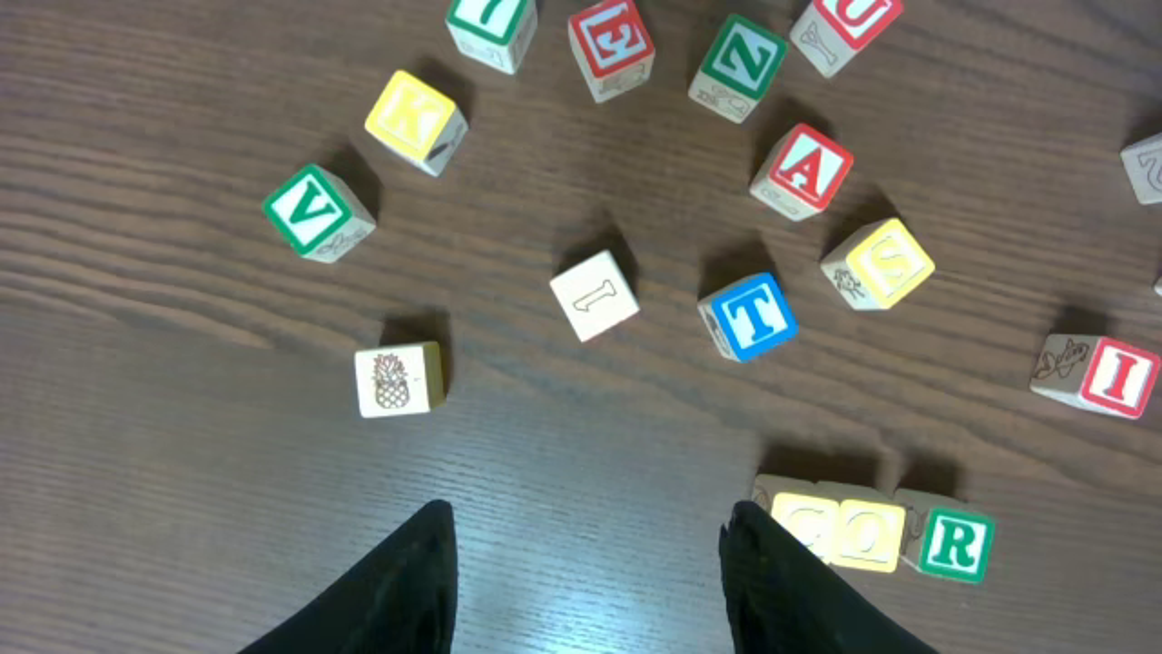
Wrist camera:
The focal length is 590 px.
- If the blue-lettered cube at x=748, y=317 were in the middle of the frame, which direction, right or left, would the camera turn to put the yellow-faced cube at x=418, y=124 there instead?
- left
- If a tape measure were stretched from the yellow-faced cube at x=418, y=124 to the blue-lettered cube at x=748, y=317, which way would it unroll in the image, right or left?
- right
